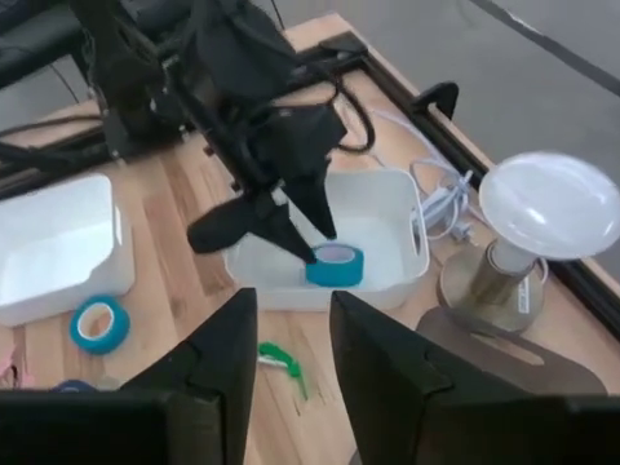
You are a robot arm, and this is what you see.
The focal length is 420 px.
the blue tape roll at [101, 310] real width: 6 cm.
